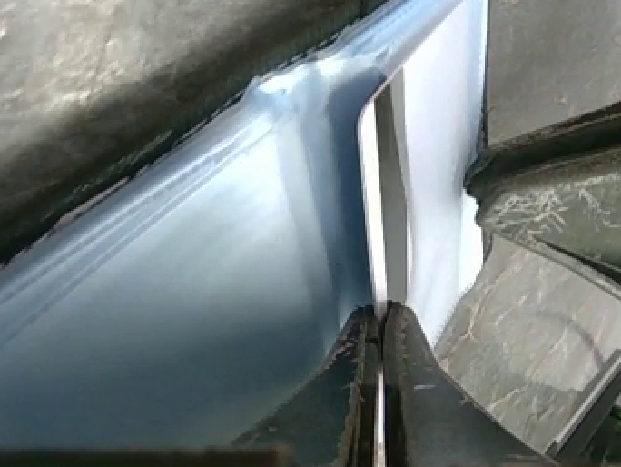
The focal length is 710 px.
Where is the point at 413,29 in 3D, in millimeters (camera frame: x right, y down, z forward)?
(20, -39, 134)

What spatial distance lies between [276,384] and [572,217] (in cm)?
8.2

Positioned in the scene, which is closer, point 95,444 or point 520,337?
point 95,444

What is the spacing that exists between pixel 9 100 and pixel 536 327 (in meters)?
0.24

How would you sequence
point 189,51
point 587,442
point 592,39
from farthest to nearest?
point 587,442 > point 592,39 > point 189,51

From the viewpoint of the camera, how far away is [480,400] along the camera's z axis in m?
0.26

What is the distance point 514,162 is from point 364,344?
0.08 metres

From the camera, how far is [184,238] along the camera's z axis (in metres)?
0.11

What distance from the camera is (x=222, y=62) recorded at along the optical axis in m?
0.11

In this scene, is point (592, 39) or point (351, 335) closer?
point (351, 335)

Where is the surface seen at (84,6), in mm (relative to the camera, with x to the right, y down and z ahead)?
(-28, -28, 92)

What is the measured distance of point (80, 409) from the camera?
0.10 meters

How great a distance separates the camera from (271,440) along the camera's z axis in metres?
0.08

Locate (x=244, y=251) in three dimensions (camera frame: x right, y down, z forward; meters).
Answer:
(-0.011, 0.003, 0.119)

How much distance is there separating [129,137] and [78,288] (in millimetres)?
22

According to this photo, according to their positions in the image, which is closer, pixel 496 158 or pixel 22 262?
pixel 22 262

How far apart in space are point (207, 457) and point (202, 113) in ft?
0.27

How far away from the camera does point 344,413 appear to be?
0.09 m

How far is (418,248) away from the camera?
160 millimetres

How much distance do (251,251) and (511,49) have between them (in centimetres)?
11.5

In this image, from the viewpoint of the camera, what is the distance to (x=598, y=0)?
0.25 m

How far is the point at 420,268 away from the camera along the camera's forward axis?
0.16 m

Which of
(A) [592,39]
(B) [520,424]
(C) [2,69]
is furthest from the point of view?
(B) [520,424]
